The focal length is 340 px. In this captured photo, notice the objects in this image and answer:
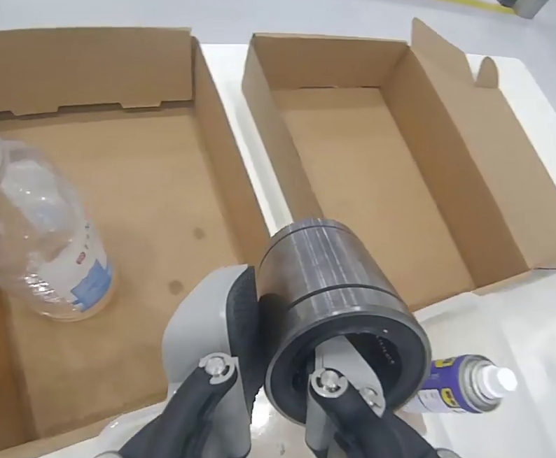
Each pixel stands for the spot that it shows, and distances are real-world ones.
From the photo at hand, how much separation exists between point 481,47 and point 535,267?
2.602 meters

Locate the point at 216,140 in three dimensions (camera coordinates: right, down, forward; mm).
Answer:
(-60, -84, 340)

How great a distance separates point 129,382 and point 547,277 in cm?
53.1

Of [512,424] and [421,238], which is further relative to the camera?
[421,238]

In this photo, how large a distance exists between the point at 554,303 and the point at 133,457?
543 millimetres

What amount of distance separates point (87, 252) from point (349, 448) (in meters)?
0.187

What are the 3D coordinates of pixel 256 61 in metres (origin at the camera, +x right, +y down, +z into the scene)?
(-0.021, -0.163, 0.358)

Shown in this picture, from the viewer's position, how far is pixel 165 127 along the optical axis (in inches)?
14.52

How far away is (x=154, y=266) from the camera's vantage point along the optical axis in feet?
0.975

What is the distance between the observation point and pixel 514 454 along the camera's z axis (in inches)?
9.67

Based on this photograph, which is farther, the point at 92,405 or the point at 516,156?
the point at 516,156

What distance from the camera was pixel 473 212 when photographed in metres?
0.396

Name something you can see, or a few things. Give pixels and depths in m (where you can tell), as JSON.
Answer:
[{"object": "clear bottle", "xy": [15, 226]}, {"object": "steel bearing sleeve", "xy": [332, 289], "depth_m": 0.111}, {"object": "spray can", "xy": [462, 387], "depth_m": 0.225}]

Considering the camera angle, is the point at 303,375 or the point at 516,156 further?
the point at 516,156

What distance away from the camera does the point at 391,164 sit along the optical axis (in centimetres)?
44.6

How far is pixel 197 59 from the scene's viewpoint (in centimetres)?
35.1

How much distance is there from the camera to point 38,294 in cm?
18.7

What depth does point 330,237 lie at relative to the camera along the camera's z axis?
141 millimetres
